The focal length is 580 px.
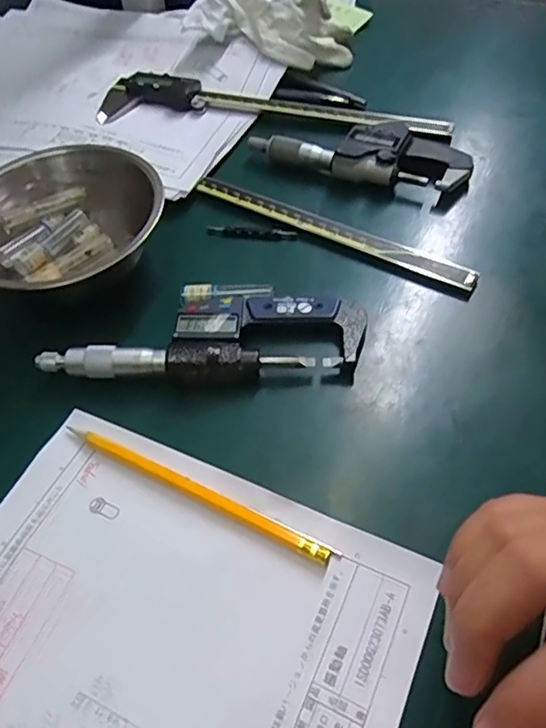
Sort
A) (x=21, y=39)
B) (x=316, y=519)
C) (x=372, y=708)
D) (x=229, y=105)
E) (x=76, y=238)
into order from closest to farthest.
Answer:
1. (x=372, y=708)
2. (x=316, y=519)
3. (x=76, y=238)
4. (x=229, y=105)
5. (x=21, y=39)

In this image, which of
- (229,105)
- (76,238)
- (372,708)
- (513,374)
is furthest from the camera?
(229,105)

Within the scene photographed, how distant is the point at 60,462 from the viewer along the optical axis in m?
0.306

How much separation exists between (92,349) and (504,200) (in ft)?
0.942

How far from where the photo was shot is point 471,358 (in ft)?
1.075

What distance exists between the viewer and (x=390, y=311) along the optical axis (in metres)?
0.351

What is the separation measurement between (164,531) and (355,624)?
0.321ft

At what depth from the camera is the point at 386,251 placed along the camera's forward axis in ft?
1.211

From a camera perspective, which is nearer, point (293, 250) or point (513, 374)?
point (513, 374)

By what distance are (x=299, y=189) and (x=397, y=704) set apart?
33.3cm

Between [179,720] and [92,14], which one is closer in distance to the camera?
[179,720]

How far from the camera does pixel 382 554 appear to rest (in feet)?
0.876

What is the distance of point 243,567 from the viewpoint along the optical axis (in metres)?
0.267

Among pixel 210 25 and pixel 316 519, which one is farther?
pixel 210 25

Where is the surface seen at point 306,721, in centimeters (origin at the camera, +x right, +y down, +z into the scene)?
(1.3, 14.2, 23.1)

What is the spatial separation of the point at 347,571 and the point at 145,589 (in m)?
0.093

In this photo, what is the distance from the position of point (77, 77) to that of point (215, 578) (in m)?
0.435

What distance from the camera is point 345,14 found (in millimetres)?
544

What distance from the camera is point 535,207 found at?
39.6 centimetres

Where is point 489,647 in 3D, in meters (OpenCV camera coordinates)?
(0.062, 0.082, 0.168)

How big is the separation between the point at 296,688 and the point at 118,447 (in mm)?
143

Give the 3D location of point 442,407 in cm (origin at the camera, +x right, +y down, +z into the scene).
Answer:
(9.1, 2.3, 31.2)

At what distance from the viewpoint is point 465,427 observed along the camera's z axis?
304 millimetres
